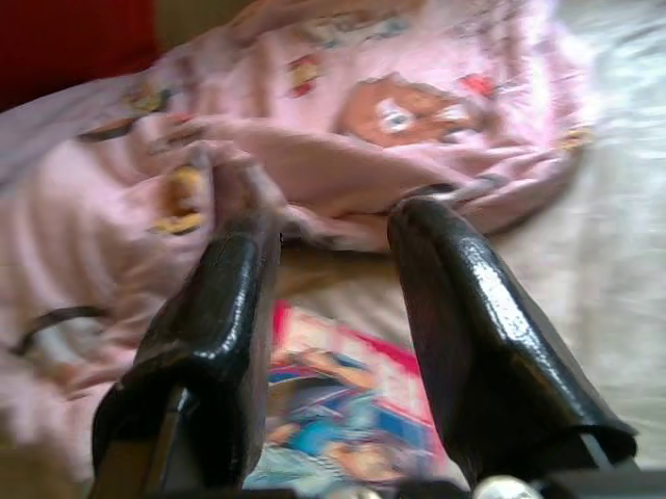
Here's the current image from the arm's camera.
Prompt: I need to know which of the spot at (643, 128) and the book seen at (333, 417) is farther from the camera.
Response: The spot at (643, 128).

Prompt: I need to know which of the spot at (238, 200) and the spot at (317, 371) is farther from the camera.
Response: The spot at (238, 200).

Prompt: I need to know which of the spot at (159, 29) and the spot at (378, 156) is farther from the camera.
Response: The spot at (159, 29).

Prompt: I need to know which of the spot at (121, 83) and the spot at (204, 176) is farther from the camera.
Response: The spot at (121, 83).

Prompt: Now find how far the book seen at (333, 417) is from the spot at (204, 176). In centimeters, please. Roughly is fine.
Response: Roughly 23 centimetres.

